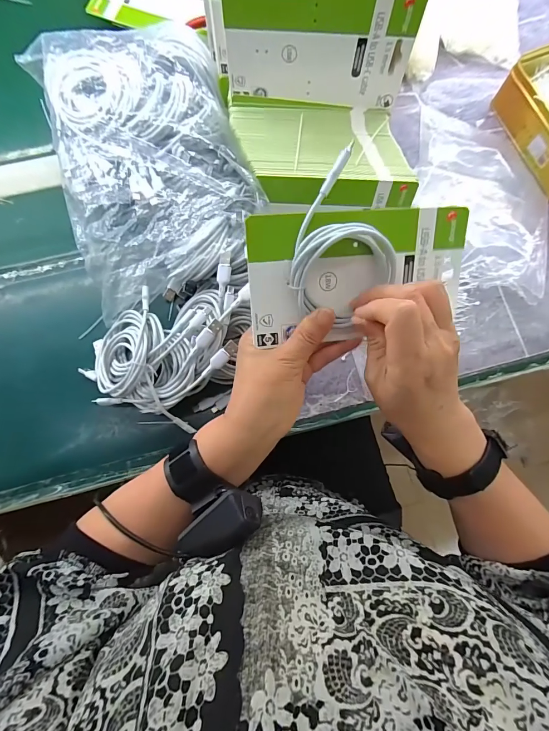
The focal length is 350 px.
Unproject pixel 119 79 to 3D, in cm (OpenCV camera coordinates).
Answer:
(-16.5, -30.5, 37.2)

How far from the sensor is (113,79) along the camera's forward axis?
37.2cm

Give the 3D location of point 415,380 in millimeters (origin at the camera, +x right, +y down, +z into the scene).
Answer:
(97, 10, 241)

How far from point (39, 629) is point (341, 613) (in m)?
0.204

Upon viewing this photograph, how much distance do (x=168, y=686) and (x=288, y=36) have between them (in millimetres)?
499

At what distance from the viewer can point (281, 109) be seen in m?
0.399

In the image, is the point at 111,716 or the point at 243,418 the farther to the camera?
the point at 243,418

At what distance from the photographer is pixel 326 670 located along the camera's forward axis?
7.60 inches

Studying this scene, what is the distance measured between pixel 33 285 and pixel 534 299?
0.641 m

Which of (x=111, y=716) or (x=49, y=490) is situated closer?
(x=111, y=716)

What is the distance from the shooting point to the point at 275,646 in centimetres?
19.5

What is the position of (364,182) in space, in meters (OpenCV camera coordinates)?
(0.098, -0.200, 0.381)

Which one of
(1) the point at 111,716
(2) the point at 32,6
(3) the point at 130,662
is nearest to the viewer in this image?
(1) the point at 111,716

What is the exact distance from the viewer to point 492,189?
1.546ft

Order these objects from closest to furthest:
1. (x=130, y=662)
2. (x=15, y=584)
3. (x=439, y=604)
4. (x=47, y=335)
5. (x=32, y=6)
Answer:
(x=130, y=662) → (x=439, y=604) → (x=15, y=584) → (x=47, y=335) → (x=32, y=6)

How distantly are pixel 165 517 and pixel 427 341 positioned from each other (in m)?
0.253

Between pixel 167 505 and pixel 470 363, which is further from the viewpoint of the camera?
pixel 470 363

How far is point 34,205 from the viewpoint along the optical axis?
47.5 centimetres

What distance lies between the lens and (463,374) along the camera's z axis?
43.4cm

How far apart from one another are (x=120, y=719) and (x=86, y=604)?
0.110m

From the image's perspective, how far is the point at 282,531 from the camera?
0.895ft

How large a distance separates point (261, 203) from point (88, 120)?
0.204 meters

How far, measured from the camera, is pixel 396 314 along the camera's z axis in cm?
22.6
